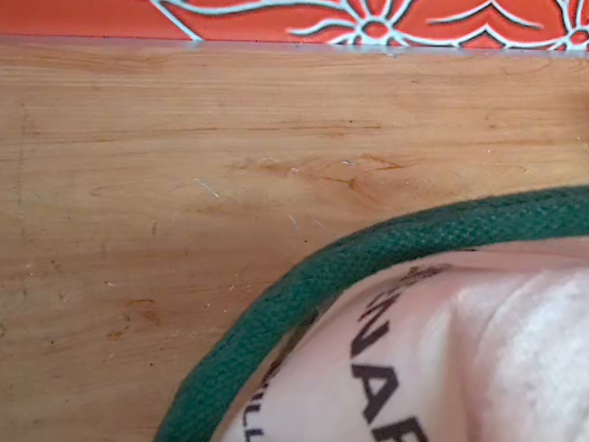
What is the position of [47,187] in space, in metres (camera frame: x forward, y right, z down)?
(0.453, -0.148, -0.020)

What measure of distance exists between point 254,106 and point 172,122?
6.1 cm

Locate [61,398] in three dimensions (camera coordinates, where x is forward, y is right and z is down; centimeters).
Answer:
(36.1, -11.3, 8.9)

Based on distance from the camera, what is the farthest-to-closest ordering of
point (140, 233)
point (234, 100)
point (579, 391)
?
point (234, 100), point (140, 233), point (579, 391)

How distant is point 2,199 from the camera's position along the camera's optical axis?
0.45 meters

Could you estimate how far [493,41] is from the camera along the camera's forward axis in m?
0.57

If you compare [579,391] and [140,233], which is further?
[140,233]

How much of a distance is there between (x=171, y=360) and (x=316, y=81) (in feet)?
0.85

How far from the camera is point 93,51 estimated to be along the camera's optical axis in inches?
21.32

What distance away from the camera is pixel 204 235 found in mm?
424

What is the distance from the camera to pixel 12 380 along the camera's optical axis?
1.213 ft

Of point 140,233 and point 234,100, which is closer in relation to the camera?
point 140,233

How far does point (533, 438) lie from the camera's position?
0.08 meters

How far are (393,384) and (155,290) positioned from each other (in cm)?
30.9

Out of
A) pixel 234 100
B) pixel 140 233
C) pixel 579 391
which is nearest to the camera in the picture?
pixel 579 391

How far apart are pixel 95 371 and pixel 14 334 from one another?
0.163 ft

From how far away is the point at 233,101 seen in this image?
50.7 cm

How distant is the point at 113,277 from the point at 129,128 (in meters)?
0.12

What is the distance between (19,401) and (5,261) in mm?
89

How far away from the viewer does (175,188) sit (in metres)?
0.45

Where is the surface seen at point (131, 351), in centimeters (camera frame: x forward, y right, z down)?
(37.5, -8.4, 7.0)

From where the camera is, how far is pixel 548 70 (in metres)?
0.54
